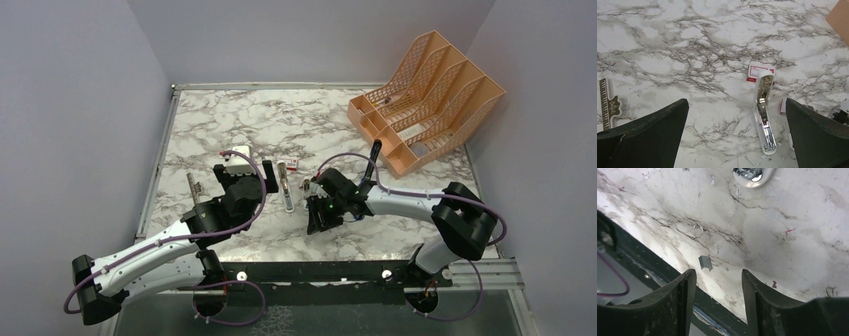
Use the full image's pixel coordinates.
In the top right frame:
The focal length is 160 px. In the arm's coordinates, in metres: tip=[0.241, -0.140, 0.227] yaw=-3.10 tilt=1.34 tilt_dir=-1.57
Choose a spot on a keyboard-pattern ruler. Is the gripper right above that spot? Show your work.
Keyboard-pattern ruler: pixel (610, 106)
Where the gripper would land: (724, 136)
Offset right in the image ≈ -0.225 m
Offset up in the image ≈ 0.051 m
Image right, in the arm's axes = (cos(yaw), sin(yaw)) = (cos(-3.10), sin(-3.10)) = (-0.999, -0.042)
Image up, in the arm's axes = (-sin(yaw), cos(yaw)) = (0.042, -0.999)
Move = offset right × image right + offset up × image up = -0.225 × (-0.999, -0.042) + 0.051 × (0.042, -0.999) = (0.227, -0.041) m
Target = tip + move = (0.241, -0.140) + (0.227, -0.041) = (0.468, -0.181) m
Length of the move = √(0.227² + (-0.041)²) = 0.231 m
Lined up (within 0.02 m)? 0.231 ≥ 0.02, so no
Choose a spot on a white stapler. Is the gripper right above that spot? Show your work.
White stapler: pixel (764, 110)
Where the gripper would land: (724, 136)
Offset right in the image ≈ 0.078 m
Offset up in the image ≈ 0.047 m
Image right, in the arm's axes = (cos(yaw), sin(yaw)) = (cos(-3.10), sin(-3.10)) = (-0.999, -0.042)
Image up, in the arm's axes = (-sin(yaw), cos(yaw)) = (0.042, -0.999)
Move = offset right × image right + offset up × image up = 0.078 × (-0.999, -0.042) + 0.047 × (0.042, -0.999) = (-0.076, -0.050) m
Target = tip + move = (0.241, -0.140) + (-0.076, -0.050) = (0.165, -0.190) m
Length of the move = √((-0.076)² + (-0.050)²) = 0.091 m
Lined up (within 0.02 m)? 0.091 ≥ 0.02, so no
